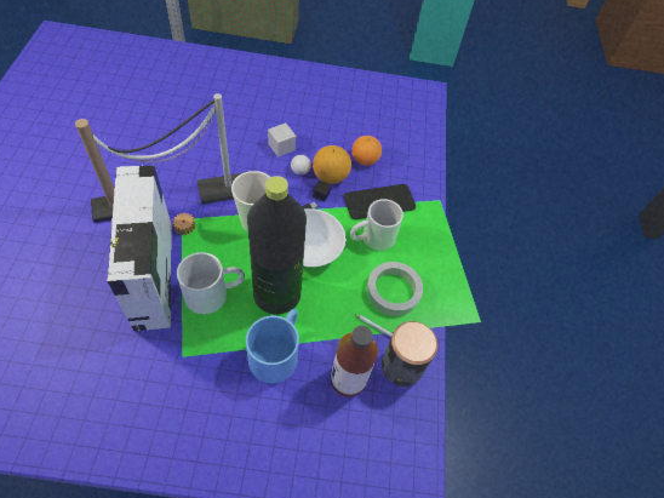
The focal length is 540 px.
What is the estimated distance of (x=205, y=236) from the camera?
1.046 m

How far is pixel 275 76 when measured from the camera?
131.9cm

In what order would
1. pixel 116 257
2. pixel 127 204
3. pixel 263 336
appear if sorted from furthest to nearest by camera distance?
pixel 263 336
pixel 127 204
pixel 116 257

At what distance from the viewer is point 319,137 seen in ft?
4.001

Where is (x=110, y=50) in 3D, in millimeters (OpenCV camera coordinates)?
(-542, -487, 1321)

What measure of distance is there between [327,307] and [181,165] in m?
0.449

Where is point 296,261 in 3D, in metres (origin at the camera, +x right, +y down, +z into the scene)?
(-0.056, 0.019, 0.841)

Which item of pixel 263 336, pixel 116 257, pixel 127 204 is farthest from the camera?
pixel 263 336

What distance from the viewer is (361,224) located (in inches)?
39.64

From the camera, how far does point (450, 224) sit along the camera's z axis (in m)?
2.076

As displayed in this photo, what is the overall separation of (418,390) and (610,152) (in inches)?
76.83

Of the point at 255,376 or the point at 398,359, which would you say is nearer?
the point at 398,359

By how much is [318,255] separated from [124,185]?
369 millimetres

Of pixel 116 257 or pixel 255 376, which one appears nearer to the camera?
pixel 116 257

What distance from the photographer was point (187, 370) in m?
0.901

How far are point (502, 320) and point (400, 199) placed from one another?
3.065ft

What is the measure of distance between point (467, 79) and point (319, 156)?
173.5 centimetres

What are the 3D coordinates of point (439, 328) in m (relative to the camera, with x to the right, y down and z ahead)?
(0.197, 0.147, 0.980)

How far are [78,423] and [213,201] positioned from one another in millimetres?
469

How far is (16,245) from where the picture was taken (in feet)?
3.292

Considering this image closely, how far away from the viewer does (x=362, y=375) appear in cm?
81.5

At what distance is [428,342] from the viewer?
84.4 centimetres
